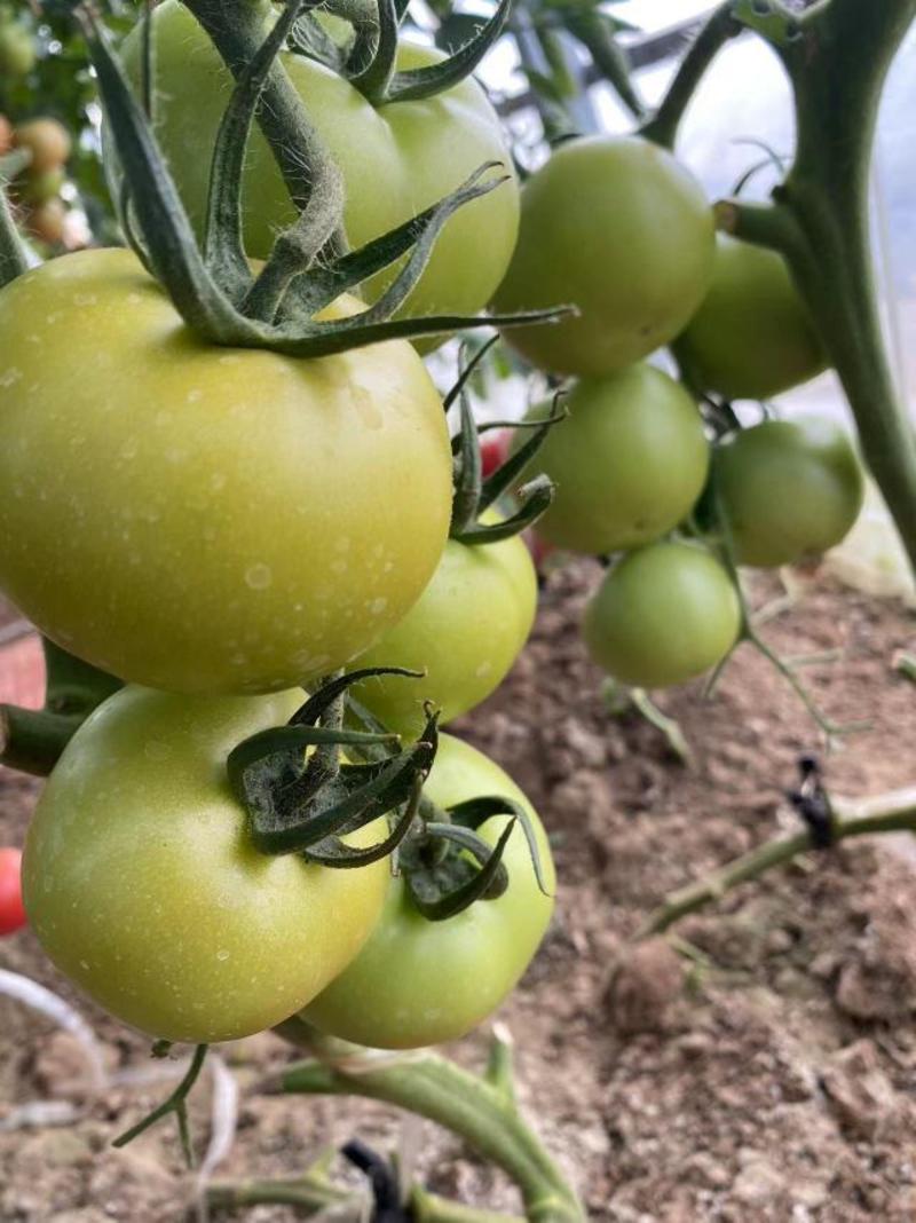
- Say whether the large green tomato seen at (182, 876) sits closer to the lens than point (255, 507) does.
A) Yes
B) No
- B) No
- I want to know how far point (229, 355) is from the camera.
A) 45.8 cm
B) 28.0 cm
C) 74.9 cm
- B) 28.0 cm
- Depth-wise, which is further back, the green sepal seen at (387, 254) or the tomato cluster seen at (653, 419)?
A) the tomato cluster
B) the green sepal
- A) the tomato cluster
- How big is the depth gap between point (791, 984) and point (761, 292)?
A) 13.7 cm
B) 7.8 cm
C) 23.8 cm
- C) 23.8 cm
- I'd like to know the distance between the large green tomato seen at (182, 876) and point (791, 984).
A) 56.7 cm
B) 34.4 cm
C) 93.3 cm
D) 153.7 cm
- A) 56.7 cm
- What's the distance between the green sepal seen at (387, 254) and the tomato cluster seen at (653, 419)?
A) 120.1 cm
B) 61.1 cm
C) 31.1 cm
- C) 31.1 cm
